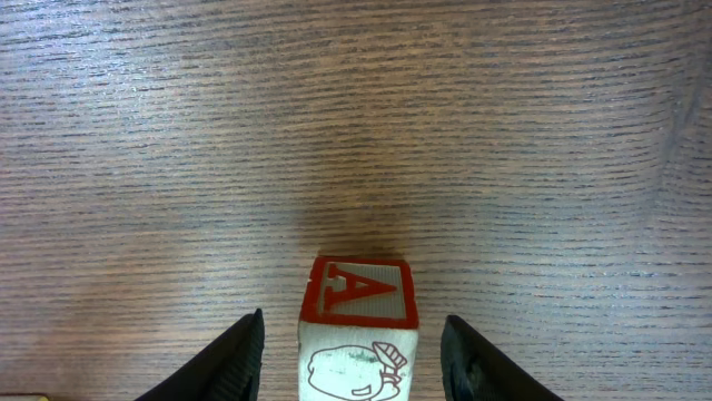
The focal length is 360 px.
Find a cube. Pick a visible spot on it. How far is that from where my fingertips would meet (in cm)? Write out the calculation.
Where the fingertips would meet: pixel (351, 332), depth ≈ 9.5 cm
Cube: pixel (359, 312), depth ≈ 8.7 cm
Forward = object depth - fingertip depth = 8.7 - 9.5 = -0.8 cm
Right of the fingertips ≈ 0.2 cm
Down from the fingertips ≈ -0.8 cm
Distance = sqrt(forward^2 + right^2 + down^2) = sqrt((-0.8)^2 + 0.2^2 + (-0.8)^2) = 1.1 cm
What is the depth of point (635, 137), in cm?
9.5
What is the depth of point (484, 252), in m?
0.111
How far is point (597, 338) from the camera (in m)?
0.122
